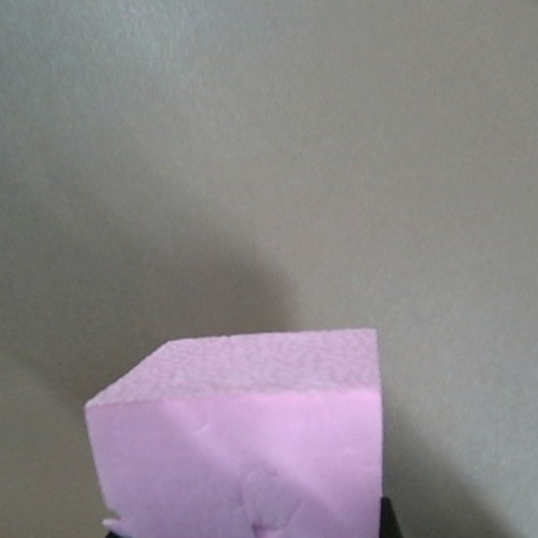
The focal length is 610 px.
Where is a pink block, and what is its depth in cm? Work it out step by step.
Location: (238, 444)
Edge pixels: (111, 509), (379, 498)
Size in pixels = sqrt((379 - 111)**2 + (509 - 498)**2) = 268 px
Actual size ~ 5.5 cm
Depth = focal length * actual size / size in pixels = 610 * 5.5 / 268 = 12.5 cm
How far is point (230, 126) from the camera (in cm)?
22.1
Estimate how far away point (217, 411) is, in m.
0.115
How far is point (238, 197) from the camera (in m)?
0.223
